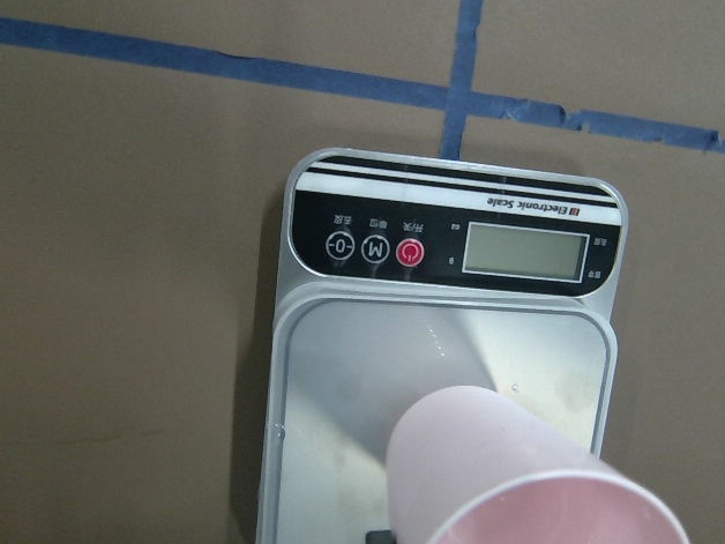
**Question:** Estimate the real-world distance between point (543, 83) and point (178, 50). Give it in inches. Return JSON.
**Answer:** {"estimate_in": 6}

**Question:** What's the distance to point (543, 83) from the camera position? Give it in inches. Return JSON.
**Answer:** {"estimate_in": 9}

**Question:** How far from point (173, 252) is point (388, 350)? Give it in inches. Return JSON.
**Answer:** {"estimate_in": 4}

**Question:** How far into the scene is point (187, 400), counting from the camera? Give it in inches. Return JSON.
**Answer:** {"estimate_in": 9}

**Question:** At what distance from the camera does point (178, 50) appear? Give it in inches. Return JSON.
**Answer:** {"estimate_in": 8}

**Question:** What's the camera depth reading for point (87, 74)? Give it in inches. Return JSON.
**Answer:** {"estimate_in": 8}

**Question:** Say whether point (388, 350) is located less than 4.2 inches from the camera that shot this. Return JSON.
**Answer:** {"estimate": false}

